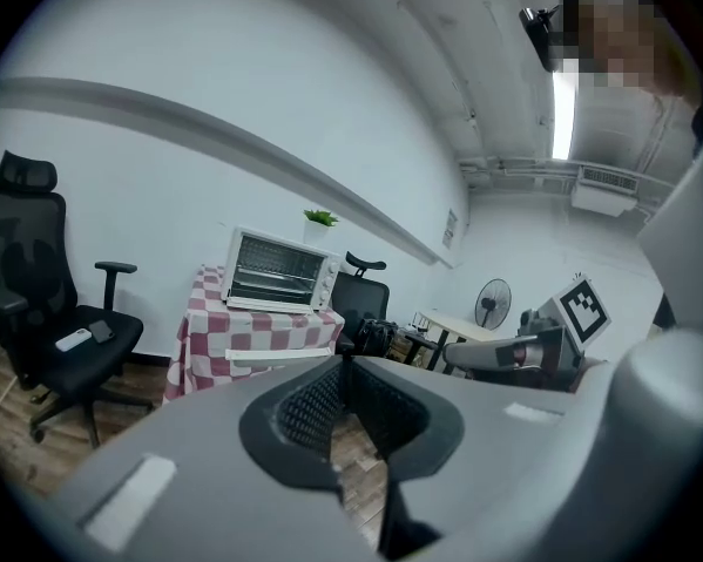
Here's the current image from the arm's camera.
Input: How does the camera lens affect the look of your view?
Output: The wide-angle lens makes the room look curved and leaves the corners dark.
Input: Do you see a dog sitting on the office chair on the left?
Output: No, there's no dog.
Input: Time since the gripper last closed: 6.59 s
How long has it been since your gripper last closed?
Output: 6.59 s
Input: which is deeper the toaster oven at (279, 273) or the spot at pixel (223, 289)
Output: toaster oven at (279, 273)
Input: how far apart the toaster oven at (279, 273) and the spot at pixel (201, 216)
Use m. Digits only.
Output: 0.553
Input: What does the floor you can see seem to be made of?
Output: Wood or wood-look planks
